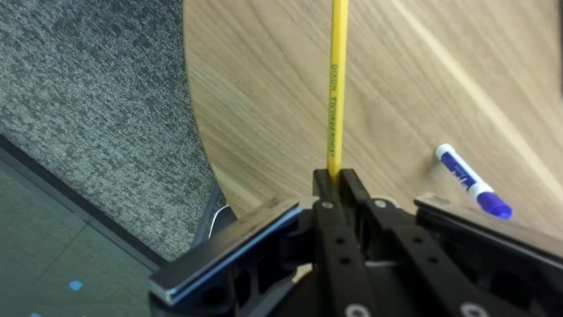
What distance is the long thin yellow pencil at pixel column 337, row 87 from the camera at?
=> 16.4 centimetres
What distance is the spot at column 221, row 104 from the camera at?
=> 35.9 centimetres
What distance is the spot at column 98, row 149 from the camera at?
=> 116.8 centimetres
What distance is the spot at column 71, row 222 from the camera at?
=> 123.3 centimetres
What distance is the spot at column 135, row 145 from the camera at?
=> 115.7 centimetres
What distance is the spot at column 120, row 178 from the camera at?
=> 122.4 centimetres
